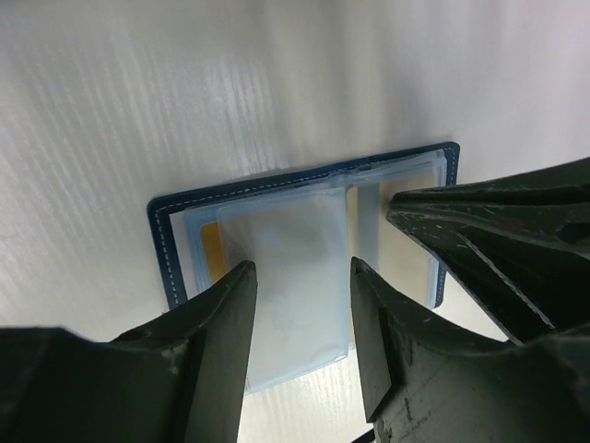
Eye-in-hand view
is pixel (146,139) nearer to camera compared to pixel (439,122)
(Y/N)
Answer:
Y.
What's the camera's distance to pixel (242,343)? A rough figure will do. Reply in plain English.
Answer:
Roughly 12 cm.
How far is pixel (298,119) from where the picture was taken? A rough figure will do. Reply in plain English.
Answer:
Roughly 15 cm from the viewpoint.
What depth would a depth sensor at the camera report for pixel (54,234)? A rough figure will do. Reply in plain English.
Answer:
It's about 12 cm away.
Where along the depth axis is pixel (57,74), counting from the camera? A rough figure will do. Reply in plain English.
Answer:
Estimated at 11 cm.
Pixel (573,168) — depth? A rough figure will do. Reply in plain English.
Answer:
Looks like 12 cm.
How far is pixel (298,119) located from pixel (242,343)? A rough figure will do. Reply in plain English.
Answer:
Estimated: 9 cm.
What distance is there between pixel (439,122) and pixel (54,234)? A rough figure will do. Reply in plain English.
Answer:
It comes to 17 cm.
